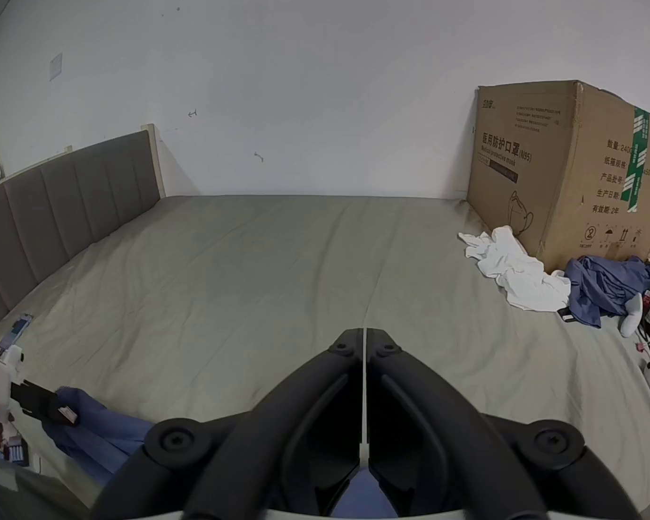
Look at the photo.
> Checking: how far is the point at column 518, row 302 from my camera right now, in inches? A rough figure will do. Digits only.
18
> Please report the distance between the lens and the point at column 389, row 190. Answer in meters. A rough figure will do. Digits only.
1.10
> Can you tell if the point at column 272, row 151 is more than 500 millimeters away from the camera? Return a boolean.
True
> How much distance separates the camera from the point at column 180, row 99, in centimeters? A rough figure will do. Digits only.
101
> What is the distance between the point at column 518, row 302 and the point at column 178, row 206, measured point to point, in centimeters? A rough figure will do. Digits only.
130
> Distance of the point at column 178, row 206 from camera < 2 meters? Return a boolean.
True
